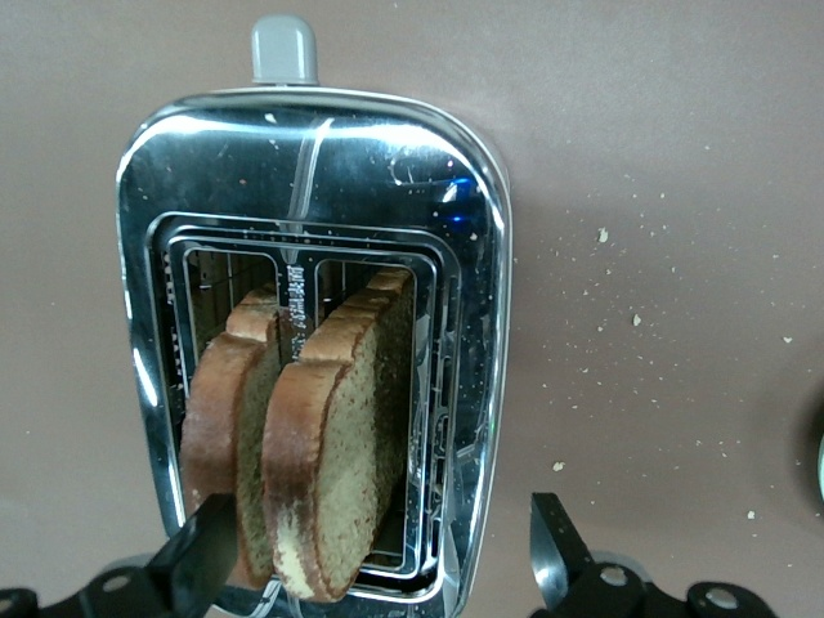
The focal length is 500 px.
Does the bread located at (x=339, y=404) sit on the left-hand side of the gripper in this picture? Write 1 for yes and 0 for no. 1
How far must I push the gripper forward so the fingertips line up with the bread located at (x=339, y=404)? 0.005 meters
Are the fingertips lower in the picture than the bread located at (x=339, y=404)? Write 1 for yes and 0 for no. 1
